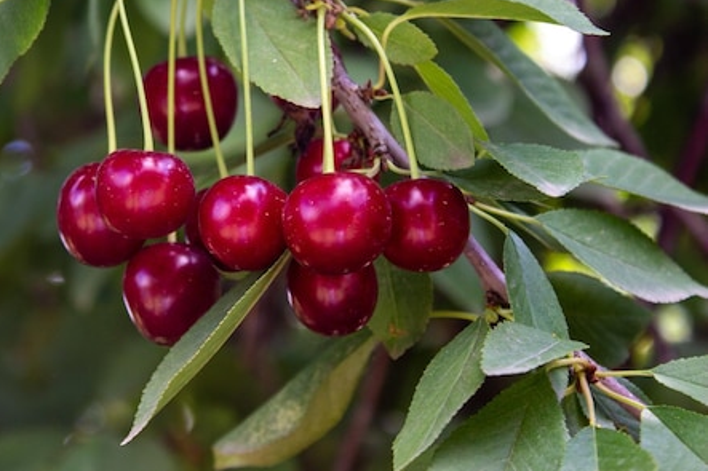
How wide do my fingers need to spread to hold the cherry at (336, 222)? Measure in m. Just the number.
0.020
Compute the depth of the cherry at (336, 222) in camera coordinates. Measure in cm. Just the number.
33.8
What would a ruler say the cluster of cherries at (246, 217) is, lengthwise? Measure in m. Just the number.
0.081
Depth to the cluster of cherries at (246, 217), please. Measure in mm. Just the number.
353
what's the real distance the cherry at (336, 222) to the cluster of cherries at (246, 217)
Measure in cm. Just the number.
2.3
